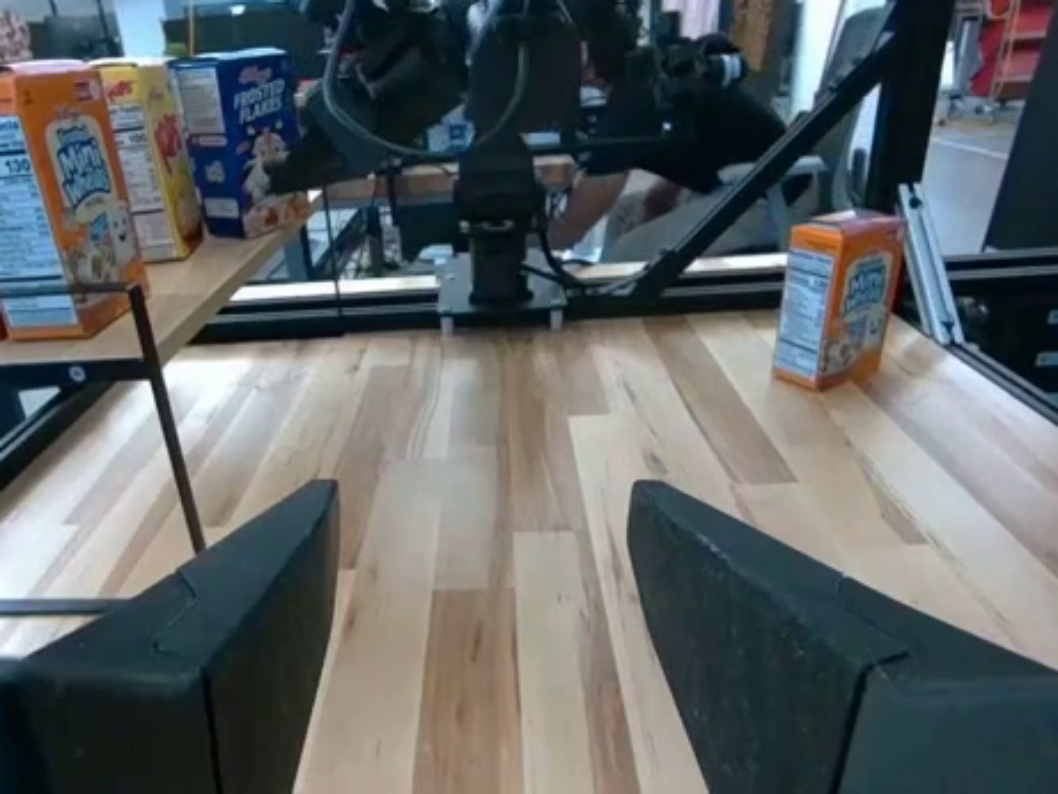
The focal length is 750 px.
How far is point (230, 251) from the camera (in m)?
0.51
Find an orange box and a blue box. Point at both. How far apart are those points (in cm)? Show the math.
Orange box: at (843, 267), depth ≈ 51.5 cm
Blue box: at (235, 83), depth ≈ 50.9 cm
Offset in the image plane ≈ 44.1 cm
Depth offset = 51.5 - 50.9 = 0.6 cm
Total distance = sqrt(offset in the image plane^2 + depth offset^2) = sqrt(44.1^2 + 0.6^2) = 44.1 cm
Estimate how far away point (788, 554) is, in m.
0.08
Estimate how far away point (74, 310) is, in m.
0.35
